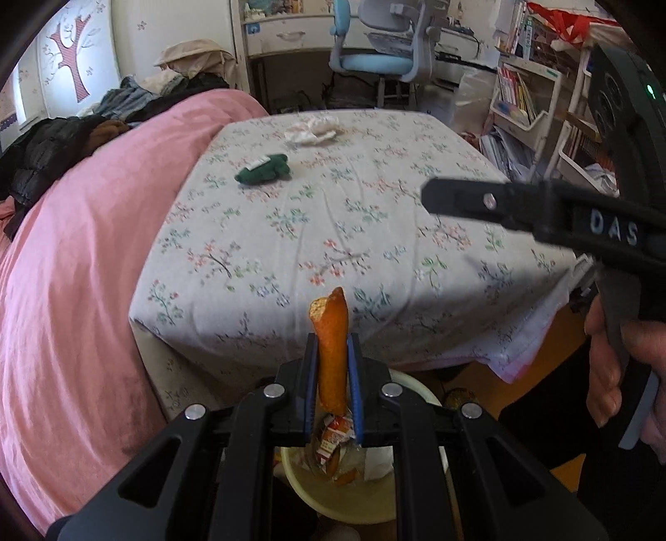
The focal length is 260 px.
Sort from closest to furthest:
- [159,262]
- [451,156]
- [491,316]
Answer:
[159,262] → [491,316] → [451,156]

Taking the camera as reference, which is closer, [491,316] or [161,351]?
[161,351]

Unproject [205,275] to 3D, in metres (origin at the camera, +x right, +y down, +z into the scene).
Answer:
(-0.108, -0.003, 0.200)

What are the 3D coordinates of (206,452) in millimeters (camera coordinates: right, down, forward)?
(-34, 47, 52)

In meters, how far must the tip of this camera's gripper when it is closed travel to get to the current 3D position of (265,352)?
0.112

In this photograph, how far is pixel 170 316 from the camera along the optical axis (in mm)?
180

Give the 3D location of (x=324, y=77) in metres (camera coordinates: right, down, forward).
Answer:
(-0.050, -1.323, 1.293)

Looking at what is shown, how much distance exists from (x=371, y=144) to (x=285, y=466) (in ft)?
1.564

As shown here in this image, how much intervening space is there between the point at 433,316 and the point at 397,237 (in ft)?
0.257

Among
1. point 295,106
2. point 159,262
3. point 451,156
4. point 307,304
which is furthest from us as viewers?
point 295,106

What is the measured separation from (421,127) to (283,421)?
545 millimetres

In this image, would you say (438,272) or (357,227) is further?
(357,227)

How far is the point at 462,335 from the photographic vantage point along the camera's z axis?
0.895ft

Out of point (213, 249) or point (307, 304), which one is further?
point (213, 249)

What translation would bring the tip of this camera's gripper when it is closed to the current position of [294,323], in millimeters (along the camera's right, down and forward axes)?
(-29, -1, 61)

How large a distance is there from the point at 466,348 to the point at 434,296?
194mm

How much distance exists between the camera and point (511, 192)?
77 millimetres

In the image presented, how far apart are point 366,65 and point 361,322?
962 mm

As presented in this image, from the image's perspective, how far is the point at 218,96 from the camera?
549 millimetres

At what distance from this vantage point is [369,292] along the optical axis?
7.55 inches

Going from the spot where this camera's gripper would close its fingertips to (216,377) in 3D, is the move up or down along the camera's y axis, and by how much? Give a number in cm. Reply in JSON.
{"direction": "down", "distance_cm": 8.4}

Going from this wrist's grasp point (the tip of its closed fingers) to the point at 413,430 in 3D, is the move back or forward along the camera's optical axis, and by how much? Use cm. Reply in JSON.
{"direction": "back", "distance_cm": 7.7}

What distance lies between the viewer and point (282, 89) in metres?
1.342

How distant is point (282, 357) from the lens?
0.766 feet

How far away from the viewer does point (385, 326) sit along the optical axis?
211 mm

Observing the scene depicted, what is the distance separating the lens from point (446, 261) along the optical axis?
0.208 meters

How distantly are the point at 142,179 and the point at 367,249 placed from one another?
0.332 meters
